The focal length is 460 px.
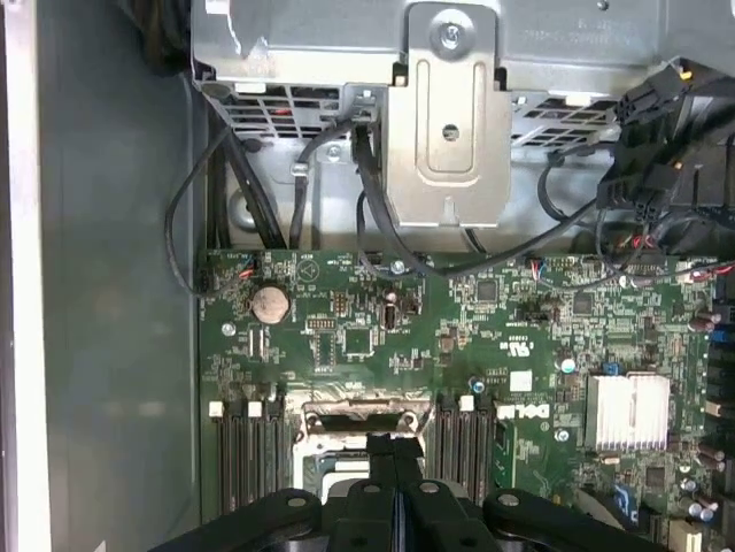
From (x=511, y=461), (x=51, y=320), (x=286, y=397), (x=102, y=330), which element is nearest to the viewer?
(x=51, y=320)

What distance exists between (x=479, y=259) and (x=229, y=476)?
191 mm

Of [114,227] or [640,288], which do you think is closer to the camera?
[114,227]

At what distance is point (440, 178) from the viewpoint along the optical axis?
0.578 ft

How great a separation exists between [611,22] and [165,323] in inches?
9.06

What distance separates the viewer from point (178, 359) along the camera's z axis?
0.761 ft

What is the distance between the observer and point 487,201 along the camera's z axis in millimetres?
178

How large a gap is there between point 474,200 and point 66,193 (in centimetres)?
13.9

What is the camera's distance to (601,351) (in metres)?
0.27

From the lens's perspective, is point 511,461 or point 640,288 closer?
point 511,461

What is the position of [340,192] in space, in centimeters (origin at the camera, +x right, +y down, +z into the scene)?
(-1.6, -5.3, 27.0)

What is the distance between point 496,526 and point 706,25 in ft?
0.59

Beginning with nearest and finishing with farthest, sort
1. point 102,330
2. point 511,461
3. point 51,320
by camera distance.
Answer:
1. point 51,320
2. point 102,330
3. point 511,461

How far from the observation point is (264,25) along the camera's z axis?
0.17 metres

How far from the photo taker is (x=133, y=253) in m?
0.18

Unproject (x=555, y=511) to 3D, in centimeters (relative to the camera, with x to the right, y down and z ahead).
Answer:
(4.3, 5.2, 10.3)

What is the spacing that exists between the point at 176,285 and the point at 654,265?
271mm

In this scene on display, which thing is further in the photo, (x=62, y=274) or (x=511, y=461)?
(x=511, y=461)

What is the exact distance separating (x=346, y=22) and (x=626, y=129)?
140mm

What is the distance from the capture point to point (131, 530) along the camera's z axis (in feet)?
0.58

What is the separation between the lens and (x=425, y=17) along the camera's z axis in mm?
173

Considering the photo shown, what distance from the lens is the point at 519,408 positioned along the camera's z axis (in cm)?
27.1

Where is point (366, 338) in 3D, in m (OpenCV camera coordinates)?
(0.000, 0.033, 0.262)
